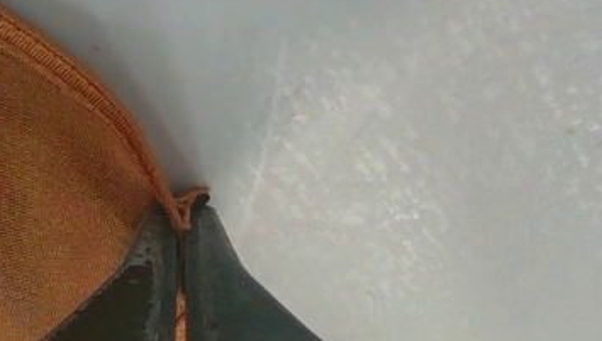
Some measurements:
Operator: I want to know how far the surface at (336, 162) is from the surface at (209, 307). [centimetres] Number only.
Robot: 5.8
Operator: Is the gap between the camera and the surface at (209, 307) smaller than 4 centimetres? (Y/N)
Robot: N
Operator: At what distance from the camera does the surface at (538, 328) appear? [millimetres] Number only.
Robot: 186
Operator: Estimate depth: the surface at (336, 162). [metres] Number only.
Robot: 0.146
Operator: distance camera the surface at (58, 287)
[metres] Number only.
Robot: 0.165
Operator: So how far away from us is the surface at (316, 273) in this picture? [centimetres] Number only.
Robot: 16.7
